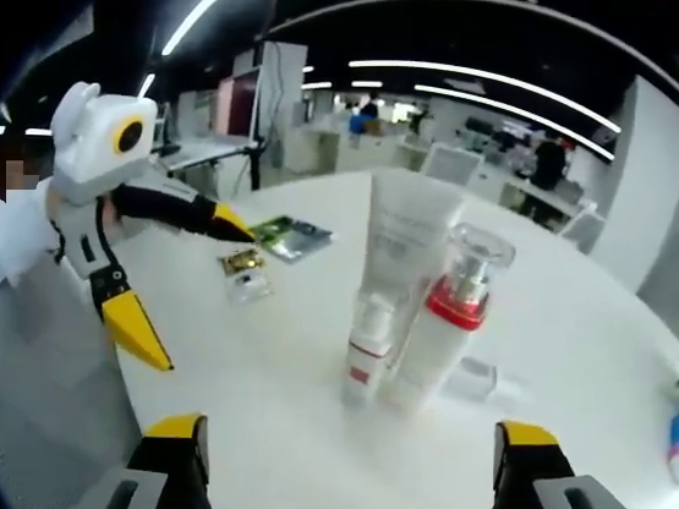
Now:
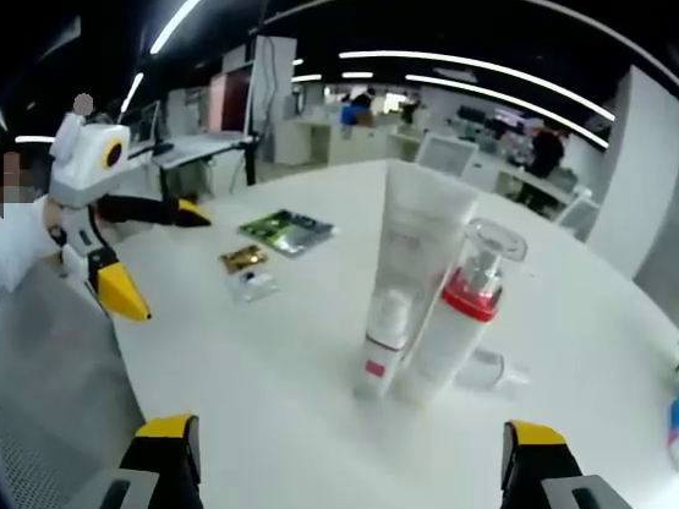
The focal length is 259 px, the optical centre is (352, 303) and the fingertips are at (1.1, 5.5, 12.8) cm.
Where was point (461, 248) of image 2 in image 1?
[446, 254]
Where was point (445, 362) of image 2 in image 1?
[432, 371]
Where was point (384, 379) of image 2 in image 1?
[370, 387]
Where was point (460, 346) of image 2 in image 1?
[447, 355]
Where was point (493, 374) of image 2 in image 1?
[486, 385]
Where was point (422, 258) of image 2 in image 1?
[408, 264]
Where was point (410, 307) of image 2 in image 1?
[393, 313]
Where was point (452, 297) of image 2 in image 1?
[437, 304]
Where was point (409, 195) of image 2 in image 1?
[393, 199]
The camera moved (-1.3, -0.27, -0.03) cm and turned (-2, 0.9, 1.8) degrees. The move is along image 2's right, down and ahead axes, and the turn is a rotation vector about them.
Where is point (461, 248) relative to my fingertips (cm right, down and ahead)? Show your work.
Same point in image 1: (446, 254)
Lens distortion: too large to triangulate
Depth ~ 14.5 cm
Right of the camera ~ 6.6 cm
Down from the camera ~ -3.3 cm
From the fingertips = (right, down, depth) - fingertips = (6.6, -3.3, 14.5) - (1.1, 5.5, 12.8) = (5.5, -8.8, 1.7) cm
If I closed now, would that point be between the fingertips? no
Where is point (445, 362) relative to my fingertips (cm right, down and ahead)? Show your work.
Same point in image 1: (432, 371)
Lens distortion: too large to triangulate
Depth ~ 17.6 cm
Right of the camera ~ 6.8 cm
Down from the camera ~ 4.3 cm
From the fingertips = (right, down, depth) - fingertips = (6.8, 4.3, 17.6) - (1.1, 5.5, 12.8) = (5.7, -1.2, 4.8) cm
If I closed now, would that point be between the fingertips? no
